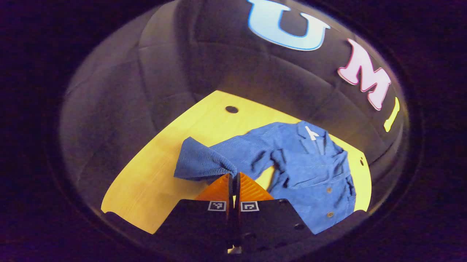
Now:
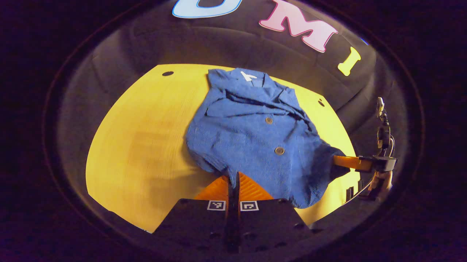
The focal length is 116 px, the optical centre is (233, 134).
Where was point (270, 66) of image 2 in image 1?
[331, 122]
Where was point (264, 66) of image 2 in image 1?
[326, 121]
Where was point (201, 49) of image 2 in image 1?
[269, 87]
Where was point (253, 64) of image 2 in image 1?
[317, 118]
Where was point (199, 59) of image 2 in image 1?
[265, 99]
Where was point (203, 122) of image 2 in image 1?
hidden
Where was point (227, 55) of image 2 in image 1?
[296, 102]
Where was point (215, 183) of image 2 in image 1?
on the gripper
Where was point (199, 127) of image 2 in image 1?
hidden
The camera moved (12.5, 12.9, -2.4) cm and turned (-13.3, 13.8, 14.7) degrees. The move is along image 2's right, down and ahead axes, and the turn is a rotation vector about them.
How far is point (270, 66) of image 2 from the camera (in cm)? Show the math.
Same point in image 1: (331, 122)
Lens distortion: too large to triangulate
Estimated depth ≈ 47.5 cm
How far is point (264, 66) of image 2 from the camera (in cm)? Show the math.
Same point in image 1: (326, 121)
Lens distortion: too large to triangulate
Estimated depth ≈ 47.9 cm
